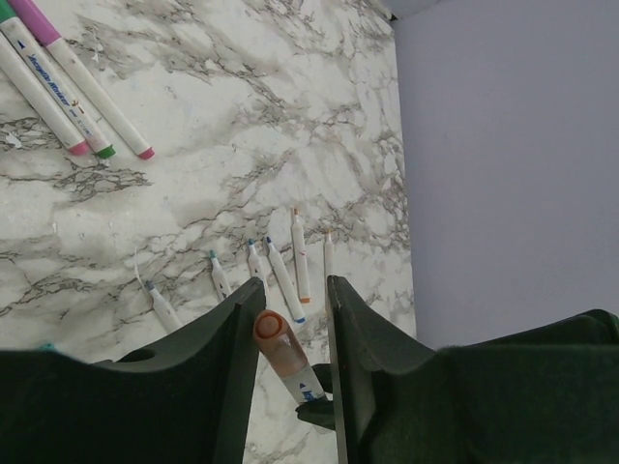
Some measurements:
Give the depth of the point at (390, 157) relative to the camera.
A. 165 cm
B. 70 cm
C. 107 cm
B
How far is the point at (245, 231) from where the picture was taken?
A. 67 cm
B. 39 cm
B
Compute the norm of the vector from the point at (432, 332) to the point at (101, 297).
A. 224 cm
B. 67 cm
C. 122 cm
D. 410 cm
B
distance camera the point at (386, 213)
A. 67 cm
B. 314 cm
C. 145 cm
A
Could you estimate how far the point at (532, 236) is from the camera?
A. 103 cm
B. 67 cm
B
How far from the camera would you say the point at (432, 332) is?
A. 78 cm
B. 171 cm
A
